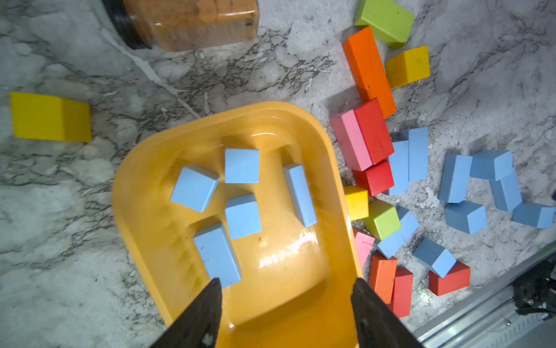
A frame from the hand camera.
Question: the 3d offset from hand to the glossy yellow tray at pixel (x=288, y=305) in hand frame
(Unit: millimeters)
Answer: 5 to the right / 147 down / 82 forward

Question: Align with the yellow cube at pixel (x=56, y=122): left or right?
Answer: left

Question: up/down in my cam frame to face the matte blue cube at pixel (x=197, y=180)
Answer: up

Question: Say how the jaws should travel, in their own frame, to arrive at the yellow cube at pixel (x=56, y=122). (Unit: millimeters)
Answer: 165 to the left / 58 up / 81 forward

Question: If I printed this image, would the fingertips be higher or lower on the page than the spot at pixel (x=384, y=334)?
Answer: higher

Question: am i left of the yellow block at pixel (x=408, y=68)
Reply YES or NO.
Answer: YES

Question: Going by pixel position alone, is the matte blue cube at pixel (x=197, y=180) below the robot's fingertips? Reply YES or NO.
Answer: NO

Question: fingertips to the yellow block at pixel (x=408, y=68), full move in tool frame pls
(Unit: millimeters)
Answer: 126 to the right / 92 up / 161 forward

